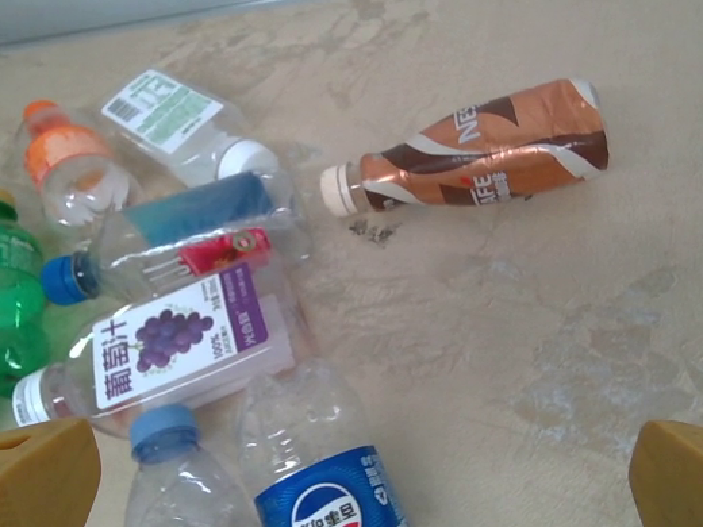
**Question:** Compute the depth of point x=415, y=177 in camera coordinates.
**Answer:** 305 mm

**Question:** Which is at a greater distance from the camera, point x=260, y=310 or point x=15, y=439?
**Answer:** point x=260, y=310

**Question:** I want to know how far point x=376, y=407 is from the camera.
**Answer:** 280 mm

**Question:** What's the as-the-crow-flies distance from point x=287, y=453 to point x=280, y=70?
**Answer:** 334 mm

